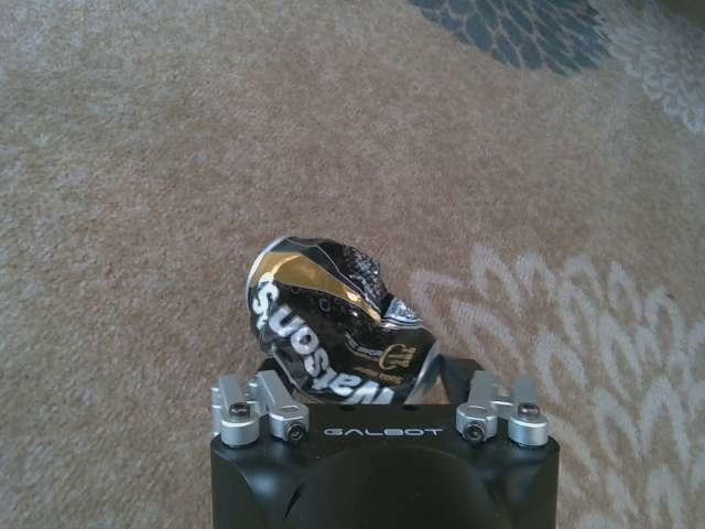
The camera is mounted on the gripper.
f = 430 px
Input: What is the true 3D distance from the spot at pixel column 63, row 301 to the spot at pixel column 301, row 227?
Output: about 0.135 meters
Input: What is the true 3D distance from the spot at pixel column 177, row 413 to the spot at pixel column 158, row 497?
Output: about 0.036 meters
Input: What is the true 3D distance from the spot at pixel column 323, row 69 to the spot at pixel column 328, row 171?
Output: about 0.102 meters
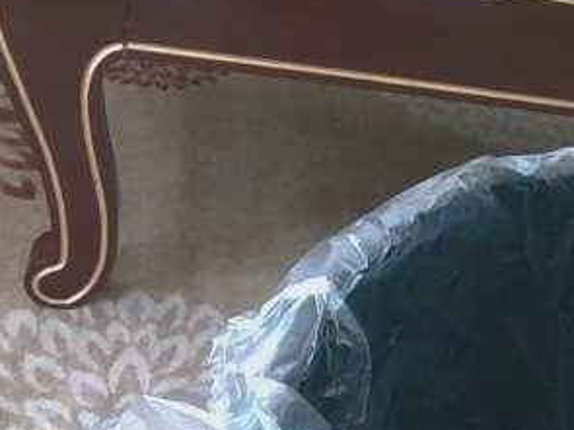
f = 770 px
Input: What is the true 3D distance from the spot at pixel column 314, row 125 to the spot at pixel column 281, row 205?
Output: about 0.243 meters
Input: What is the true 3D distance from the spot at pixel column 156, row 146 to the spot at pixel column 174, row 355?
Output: about 0.411 meters
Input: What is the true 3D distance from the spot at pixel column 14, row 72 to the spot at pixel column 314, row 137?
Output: about 0.645 meters
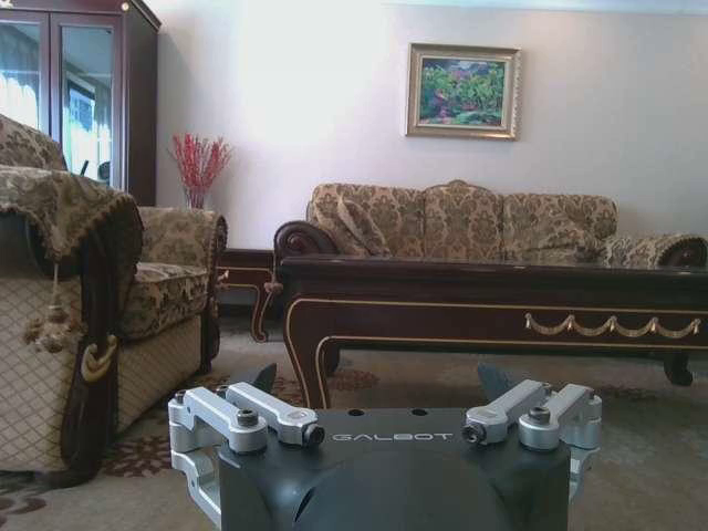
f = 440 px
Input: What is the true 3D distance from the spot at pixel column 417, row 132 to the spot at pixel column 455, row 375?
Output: about 1.923 meters
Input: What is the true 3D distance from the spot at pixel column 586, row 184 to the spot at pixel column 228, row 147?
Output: about 2.626 meters
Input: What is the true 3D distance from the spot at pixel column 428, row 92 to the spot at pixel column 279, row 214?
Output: about 1.388 meters
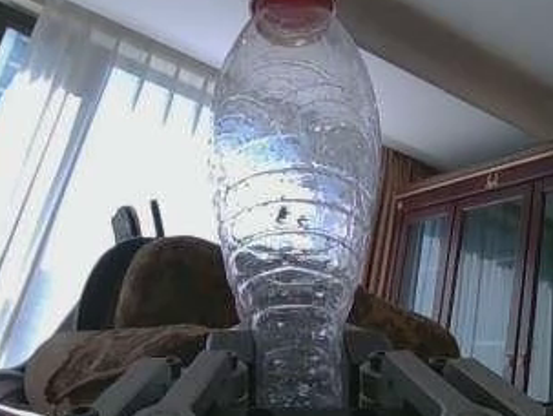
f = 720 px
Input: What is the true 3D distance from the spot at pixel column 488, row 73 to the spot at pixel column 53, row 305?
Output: about 2.455 meters
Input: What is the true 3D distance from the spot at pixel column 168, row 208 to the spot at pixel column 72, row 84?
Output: about 0.823 meters
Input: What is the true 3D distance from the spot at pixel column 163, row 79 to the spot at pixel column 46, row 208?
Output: about 0.966 meters
